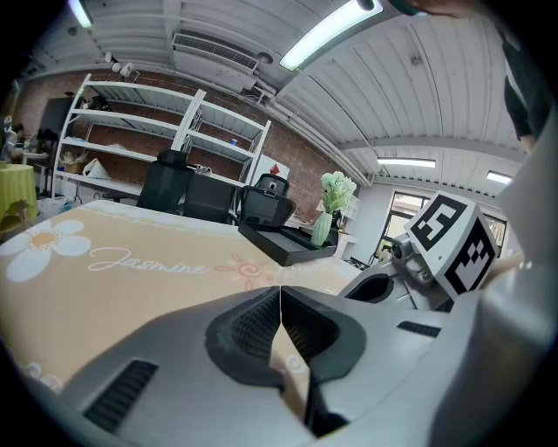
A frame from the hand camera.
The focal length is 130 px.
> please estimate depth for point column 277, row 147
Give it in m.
2.348
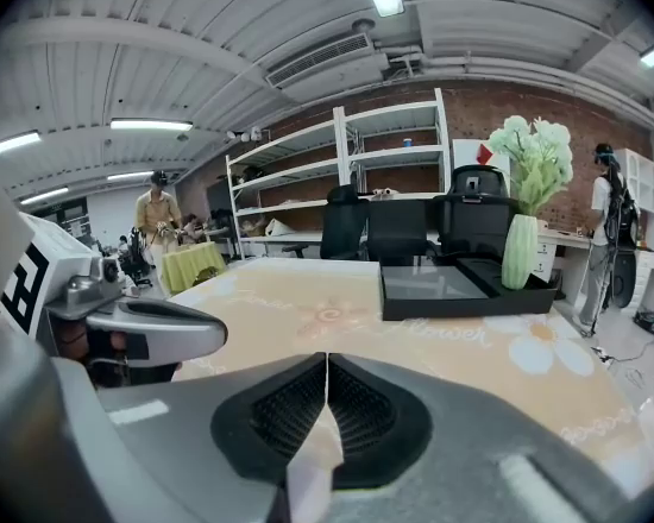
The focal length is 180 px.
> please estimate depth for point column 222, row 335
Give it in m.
0.131
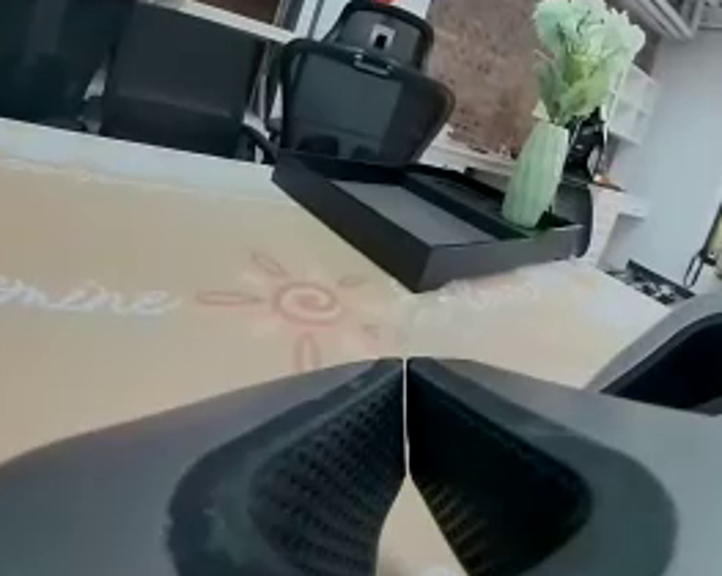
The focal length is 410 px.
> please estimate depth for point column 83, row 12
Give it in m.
0.890
